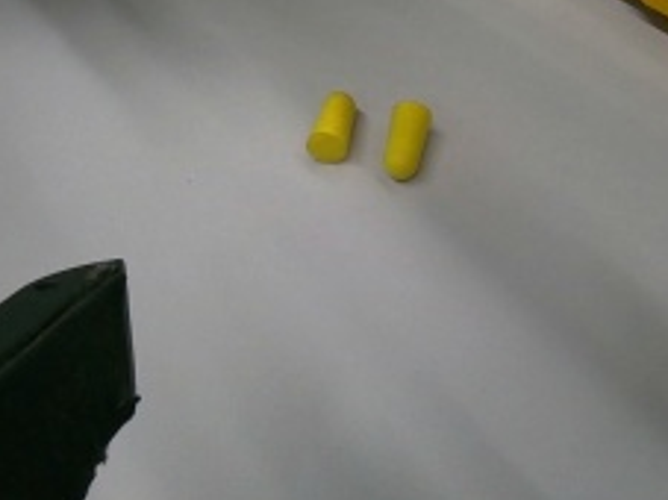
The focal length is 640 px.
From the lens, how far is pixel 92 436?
0.242 feet

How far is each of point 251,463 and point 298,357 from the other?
0.092ft

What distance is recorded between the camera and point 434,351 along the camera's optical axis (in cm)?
16.0

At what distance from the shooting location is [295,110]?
0.219m

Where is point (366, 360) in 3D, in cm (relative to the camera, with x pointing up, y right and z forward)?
(-2.8, 0.8, 16.1)

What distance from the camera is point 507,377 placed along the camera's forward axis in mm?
153

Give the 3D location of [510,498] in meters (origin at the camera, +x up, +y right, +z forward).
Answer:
(-0.054, 0.039, 0.138)

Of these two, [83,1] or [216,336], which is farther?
[83,1]

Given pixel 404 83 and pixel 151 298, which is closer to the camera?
pixel 151 298

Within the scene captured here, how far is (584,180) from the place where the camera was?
185 millimetres

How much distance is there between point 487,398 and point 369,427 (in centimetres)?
2.9

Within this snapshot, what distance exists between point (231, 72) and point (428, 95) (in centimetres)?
7.4

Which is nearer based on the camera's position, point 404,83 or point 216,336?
point 216,336

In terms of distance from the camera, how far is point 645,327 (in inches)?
6.12

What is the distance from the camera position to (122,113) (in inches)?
9.04

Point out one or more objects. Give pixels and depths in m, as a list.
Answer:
- earplugs [410, 142]: 0.190 m

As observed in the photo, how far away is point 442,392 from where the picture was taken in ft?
0.505

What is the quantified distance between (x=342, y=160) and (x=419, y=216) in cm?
3.3
